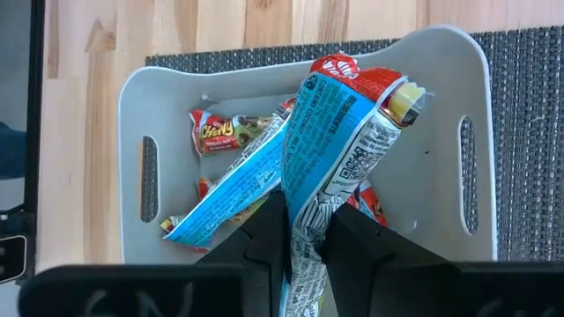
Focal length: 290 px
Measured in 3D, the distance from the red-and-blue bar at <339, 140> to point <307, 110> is 0.6 inches.
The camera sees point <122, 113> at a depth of 6.8 inches.
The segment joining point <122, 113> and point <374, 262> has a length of 6.6 inches.
